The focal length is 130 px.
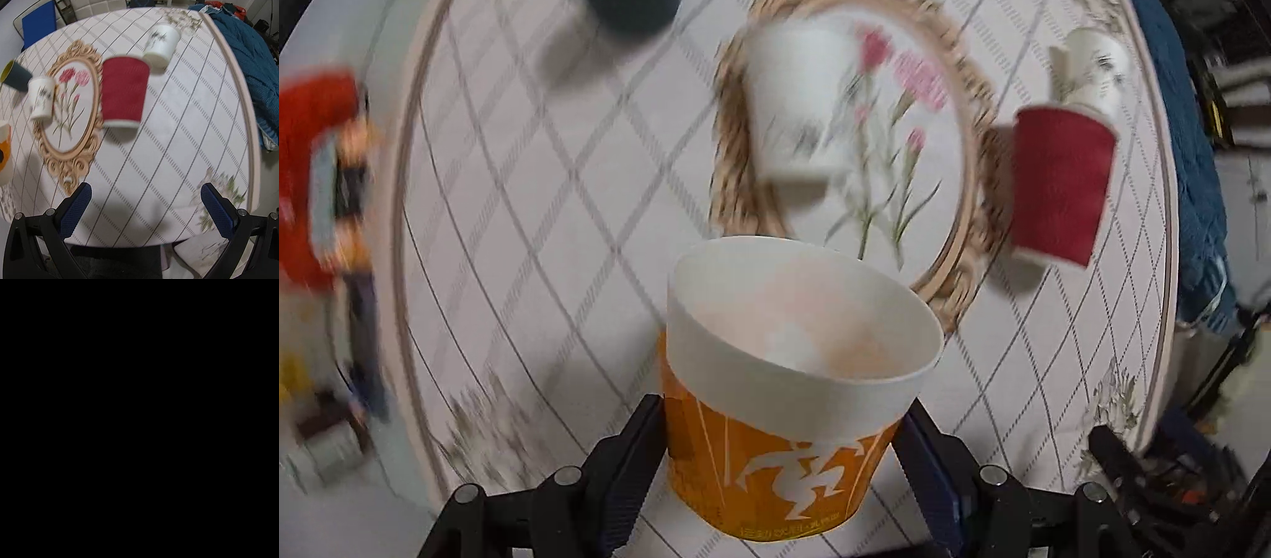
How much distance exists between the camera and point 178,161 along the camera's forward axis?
0.783 feet

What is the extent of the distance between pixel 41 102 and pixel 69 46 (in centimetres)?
21.3

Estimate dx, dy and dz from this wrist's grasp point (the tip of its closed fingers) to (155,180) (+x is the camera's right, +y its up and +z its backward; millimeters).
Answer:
(22, -33, -110)

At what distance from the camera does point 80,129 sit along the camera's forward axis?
25.2 cm

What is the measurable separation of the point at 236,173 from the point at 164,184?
168 millimetres

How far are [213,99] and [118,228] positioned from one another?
0.345 m

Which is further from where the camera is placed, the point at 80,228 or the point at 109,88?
the point at 80,228

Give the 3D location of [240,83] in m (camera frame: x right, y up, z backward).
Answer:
(0.259, 0.152, -0.249)

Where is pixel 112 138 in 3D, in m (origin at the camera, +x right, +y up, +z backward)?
(-0.051, 0.002, -0.247)

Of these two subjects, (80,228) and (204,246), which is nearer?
(80,228)

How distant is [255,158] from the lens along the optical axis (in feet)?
0.756

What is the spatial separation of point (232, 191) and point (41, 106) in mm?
448

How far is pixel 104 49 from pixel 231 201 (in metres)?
0.476

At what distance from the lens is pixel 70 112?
256 millimetres

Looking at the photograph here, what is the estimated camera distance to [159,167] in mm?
239

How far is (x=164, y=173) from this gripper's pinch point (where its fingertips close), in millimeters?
119

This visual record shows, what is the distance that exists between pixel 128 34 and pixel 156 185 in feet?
1.231

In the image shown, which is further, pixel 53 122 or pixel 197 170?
pixel 53 122

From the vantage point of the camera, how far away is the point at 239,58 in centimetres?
64.4

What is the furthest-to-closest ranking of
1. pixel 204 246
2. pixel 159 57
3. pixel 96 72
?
pixel 204 246, pixel 96 72, pixel 159 57

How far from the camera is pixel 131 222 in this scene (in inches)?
9.02

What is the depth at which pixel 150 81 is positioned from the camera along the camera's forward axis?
25.6 cm

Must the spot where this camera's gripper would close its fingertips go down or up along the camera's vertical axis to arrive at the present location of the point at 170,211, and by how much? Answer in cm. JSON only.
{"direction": "down", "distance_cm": 9.9}

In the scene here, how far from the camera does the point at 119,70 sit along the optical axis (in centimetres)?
17.9

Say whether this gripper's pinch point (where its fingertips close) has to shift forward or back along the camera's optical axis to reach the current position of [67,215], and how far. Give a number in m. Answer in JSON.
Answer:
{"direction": "back", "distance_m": 0.061}

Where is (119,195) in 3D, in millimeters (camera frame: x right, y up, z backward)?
(-39, -107, -236)

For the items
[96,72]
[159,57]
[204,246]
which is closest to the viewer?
[159,57]
